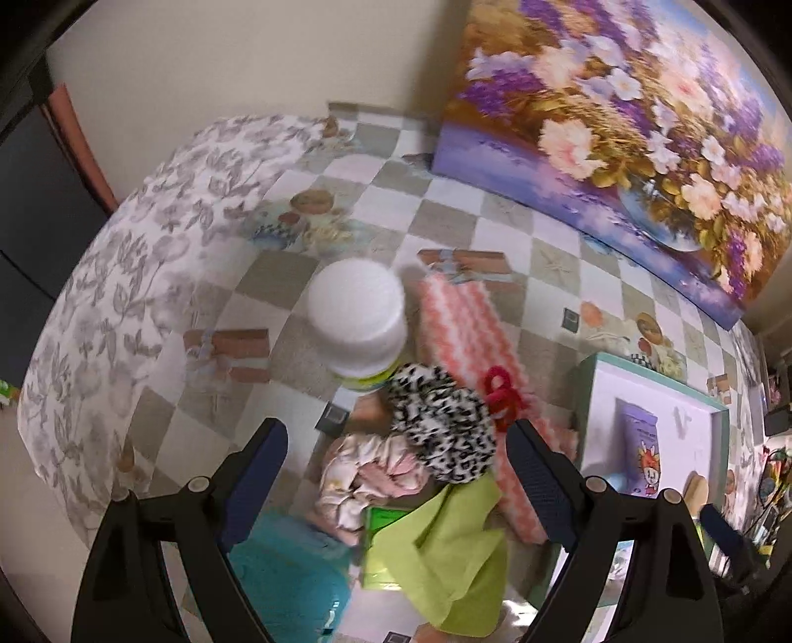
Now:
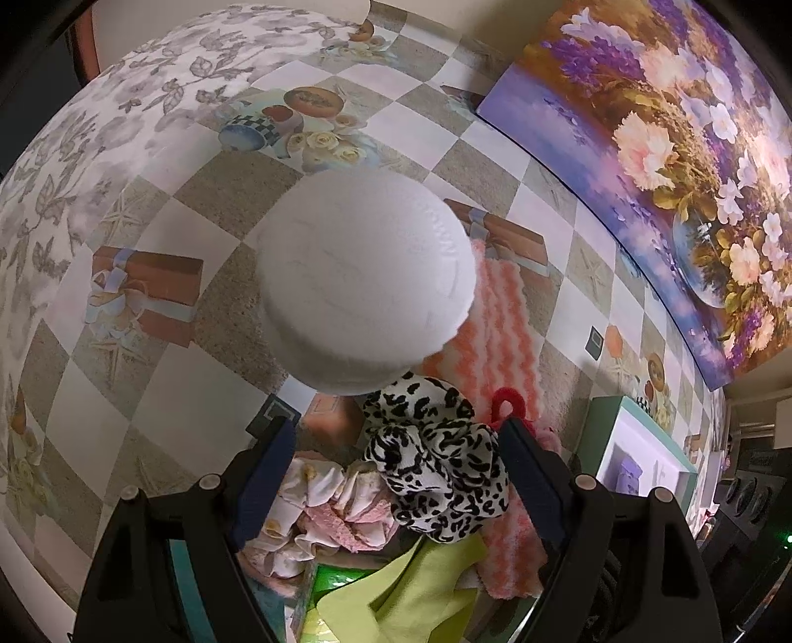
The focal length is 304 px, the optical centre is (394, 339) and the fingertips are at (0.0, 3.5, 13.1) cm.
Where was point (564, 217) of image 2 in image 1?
[522, 230]
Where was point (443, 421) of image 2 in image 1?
[434, 387]
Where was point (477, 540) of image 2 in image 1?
[491, 484]
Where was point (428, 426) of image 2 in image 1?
[425, 392]
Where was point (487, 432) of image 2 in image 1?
[465, 391]
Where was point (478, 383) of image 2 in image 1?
[467, 368]
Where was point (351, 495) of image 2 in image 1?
[388, 453]
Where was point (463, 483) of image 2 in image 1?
[458, 428]
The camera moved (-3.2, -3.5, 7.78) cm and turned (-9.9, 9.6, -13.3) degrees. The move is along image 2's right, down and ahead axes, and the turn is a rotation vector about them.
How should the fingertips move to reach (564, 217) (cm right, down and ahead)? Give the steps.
Same point in image 1: (522, 230)
Lens distortion: too large to triangulate
Depth ≈ 23.5 cm
Right of the camera ≈ 15.8 cm
Down from the camera ≈ -11.4 cm
From the fingertips = (right, down, depth) − fingertips = (15.8, -11.4, 23.5) − (0.0, 3.5, 13.1) = (15.8, -14.9, 10.4) cm
Would closing now pinch that exact spot? no
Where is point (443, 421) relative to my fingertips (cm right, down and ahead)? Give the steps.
Same point in image 1: (434, 387)
Lens distortion: small
Corrected for the turn = (434, 387) rotated by (9.9, -9.6, 13.3) degrees = (377, 336)
Shift in y = 336 − 421 = -85 px
Pixels from centre = 336 − 339 = -3 px
Depth = (focal length × move down − pixels from centre × move ahead) / shift = (304 × (-3.5) − (-3) × 7.78) / (-85) = (-1064 − (-23.34)) / (-85) = -1040.66 / (-85) = 12.2 cm
Right of the camera = (x − centre x) × depth / focal length = (443 − 394) × 12.2 / 304 = 2.0 cm
Down from the camera = (y − centre y) × depth / focal length = (421 − 339) × 12.2 / 304 = 3.3 cm
From the fingertips = (right, down, depth) − fingertips = (2.0, 3.3, 12.2) − (0.0, 3.5, 13.1) = (2.0, -0.2, -0.9) cm
Would closing now pinch that exact spot? maybe
